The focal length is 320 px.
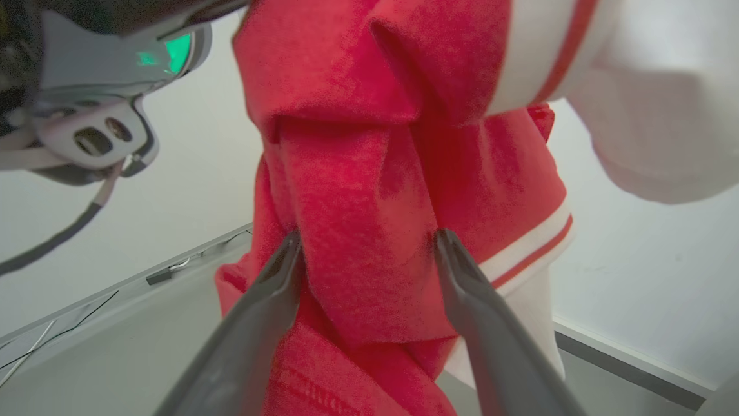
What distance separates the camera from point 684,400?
451 mm

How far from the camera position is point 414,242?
9.8 cm

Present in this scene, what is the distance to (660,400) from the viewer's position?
47.9 centimetres

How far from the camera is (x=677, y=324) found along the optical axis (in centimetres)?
43.7

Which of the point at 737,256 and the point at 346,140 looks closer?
the point at 346,140

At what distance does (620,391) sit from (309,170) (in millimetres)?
716

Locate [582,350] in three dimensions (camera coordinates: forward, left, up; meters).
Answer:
(0.552, -0.403, -0.269)

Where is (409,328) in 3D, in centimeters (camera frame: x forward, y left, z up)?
(10.3, -1.4, -4.1)

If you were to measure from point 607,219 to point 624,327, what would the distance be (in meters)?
0.202

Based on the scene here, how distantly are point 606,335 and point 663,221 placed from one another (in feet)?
0.774

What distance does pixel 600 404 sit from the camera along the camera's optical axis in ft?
1.641

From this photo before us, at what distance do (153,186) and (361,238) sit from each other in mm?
680

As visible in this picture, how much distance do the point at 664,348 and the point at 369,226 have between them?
64.8cm

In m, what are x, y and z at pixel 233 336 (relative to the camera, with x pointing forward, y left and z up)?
(0.068, 0.030, -0.028)

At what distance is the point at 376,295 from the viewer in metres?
0.097

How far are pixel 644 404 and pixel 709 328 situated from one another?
0.602 ft

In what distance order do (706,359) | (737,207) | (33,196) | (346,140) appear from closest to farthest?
(346,140) → (737,207) → (706,359) → (33,196)

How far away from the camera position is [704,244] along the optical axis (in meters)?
0.387

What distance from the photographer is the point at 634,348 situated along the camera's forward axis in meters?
0.494

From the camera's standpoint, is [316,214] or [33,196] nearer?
[316,214]

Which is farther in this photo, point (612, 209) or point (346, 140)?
point (612, 209)

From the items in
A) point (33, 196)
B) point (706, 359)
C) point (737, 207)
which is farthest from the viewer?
point (33, 196)

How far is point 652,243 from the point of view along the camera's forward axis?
431 millimetres
